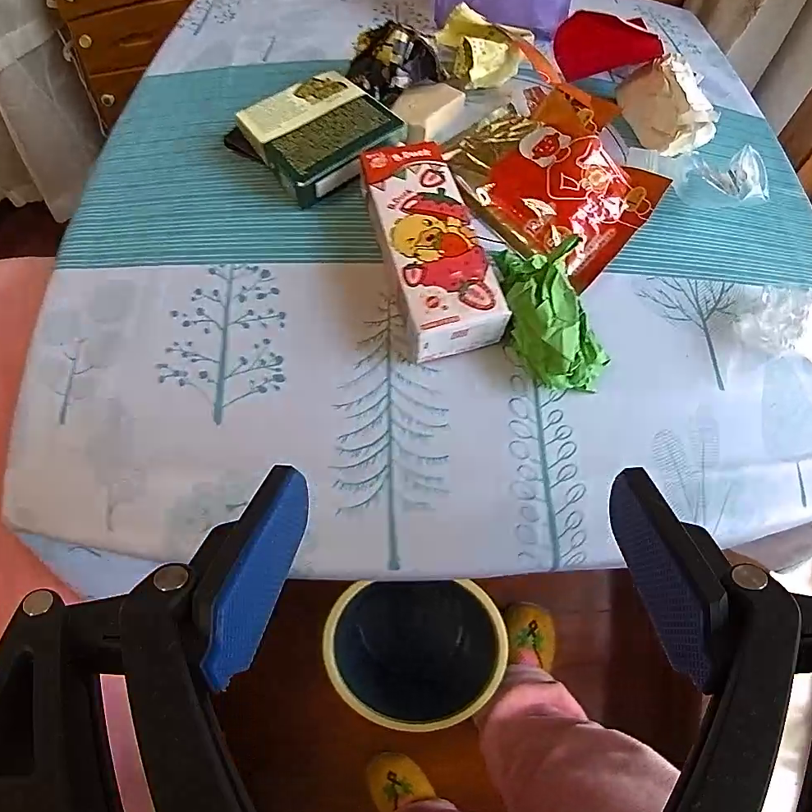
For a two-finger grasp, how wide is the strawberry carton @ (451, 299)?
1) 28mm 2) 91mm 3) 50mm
3
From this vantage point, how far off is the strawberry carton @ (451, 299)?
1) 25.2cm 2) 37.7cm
1
